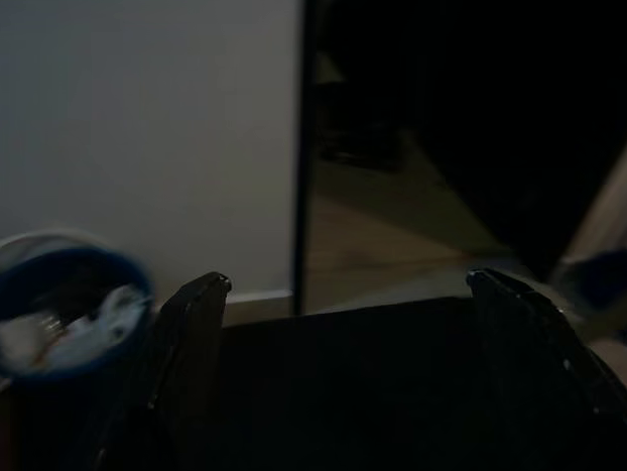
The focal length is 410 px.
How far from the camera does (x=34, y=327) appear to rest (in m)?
0.778

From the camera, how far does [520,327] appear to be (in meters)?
0.084

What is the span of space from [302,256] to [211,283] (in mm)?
900

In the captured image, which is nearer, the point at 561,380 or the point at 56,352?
the point at 561,380

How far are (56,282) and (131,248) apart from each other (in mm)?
148

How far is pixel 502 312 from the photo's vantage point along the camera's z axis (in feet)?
0.306

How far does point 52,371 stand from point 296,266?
0.527 m

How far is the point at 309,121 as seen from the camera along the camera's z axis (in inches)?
31.59

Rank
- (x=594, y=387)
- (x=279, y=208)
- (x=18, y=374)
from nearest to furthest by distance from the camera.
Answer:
(x=594, y=387) → (x=18, y=374) → (x=279, y=208)

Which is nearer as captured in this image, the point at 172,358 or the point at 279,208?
the point at 172,358

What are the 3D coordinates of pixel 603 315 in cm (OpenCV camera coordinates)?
(55.4, 15.3, 78.0)

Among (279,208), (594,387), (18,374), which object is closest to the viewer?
(594,387)

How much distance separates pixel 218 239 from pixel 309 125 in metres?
0.318

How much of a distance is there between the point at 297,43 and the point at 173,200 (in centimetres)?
38.1

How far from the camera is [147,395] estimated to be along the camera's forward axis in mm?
67

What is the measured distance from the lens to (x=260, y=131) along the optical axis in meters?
0.787

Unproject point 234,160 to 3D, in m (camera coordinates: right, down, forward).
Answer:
(-0.154, -0.146, 0.810)

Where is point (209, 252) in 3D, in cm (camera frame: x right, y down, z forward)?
(-23.1, 3.8, 92.6)

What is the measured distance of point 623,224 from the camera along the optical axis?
1.213 m

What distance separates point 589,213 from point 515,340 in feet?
4.232

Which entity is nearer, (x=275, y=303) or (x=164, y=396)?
(x=164, y=396)

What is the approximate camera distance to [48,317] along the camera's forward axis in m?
0.796

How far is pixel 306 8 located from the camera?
67.2cm
